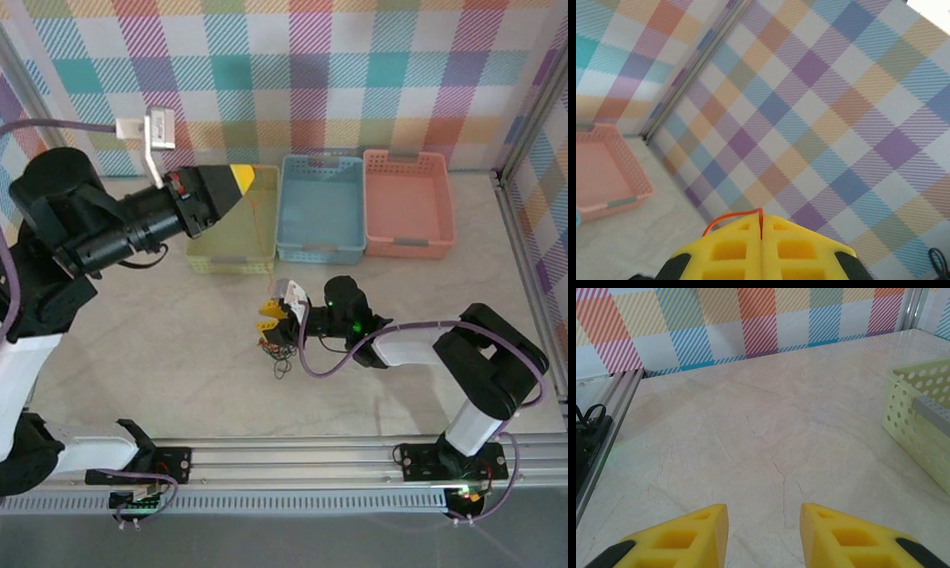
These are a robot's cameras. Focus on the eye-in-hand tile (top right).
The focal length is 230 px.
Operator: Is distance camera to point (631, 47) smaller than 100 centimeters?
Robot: yes
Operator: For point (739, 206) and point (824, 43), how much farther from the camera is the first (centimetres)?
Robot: 16 centimeters
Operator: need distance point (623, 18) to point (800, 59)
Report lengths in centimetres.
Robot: 50 centimeters
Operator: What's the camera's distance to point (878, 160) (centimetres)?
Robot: 67 centimeters
